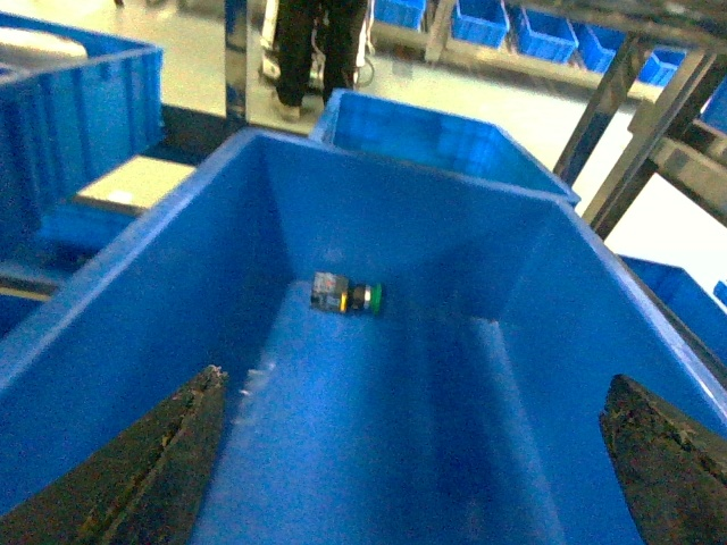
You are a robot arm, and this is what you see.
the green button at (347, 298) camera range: 0.516 m
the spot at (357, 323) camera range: 0.510 m
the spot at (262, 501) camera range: 0.331 m
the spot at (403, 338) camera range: 0.506 m
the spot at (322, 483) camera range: 0.353 m
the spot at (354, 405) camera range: 0.421 m
